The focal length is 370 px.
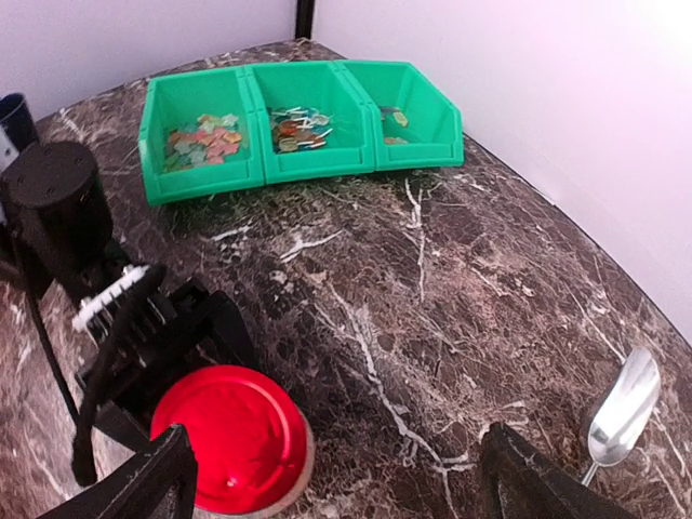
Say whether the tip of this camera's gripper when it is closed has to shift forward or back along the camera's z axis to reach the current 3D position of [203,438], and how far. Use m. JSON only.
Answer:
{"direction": "forward", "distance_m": 0.034}

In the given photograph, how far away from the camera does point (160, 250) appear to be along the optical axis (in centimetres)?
33.2

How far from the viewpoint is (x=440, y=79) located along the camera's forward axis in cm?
54.3

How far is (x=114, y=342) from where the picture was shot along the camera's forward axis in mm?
119

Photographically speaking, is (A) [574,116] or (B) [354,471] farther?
(A) [574,116]

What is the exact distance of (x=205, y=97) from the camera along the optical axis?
0.42 m

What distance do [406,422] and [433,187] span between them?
0.28 metres

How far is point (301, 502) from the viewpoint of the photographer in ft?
0.72

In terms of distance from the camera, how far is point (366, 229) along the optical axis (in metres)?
0.38

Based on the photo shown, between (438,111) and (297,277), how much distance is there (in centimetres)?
28.4

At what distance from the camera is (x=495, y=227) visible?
40.9 centimetres

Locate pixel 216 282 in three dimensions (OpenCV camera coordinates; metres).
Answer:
(-0.106, 0.020, 0.320)

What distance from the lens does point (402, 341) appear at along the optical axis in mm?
308

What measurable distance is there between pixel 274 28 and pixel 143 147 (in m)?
0.55

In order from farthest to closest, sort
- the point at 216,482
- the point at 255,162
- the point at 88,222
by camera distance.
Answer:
the point at 255,162 > the point at 88,222 > the point at 216,482

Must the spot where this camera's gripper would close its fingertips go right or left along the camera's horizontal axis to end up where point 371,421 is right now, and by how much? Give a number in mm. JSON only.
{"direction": "right", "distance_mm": 27}

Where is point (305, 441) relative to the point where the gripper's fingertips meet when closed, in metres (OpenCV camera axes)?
(-0.013, 0.021, 0.044)

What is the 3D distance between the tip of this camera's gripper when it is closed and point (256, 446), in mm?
52

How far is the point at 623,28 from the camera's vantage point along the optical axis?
0.28 metres

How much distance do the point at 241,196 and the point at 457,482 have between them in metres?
0.34

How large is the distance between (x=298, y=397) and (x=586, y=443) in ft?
0.88

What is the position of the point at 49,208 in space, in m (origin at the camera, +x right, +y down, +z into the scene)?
(-0.152, -0.028, 0.154)

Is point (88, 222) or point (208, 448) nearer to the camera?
point (208, 448)

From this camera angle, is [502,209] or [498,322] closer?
[498,322]

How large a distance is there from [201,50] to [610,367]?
0.84 metres

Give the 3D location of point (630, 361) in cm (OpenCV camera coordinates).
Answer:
(26.1, 9.0, 24.8)

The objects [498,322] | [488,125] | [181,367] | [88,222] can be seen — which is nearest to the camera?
[88,222]
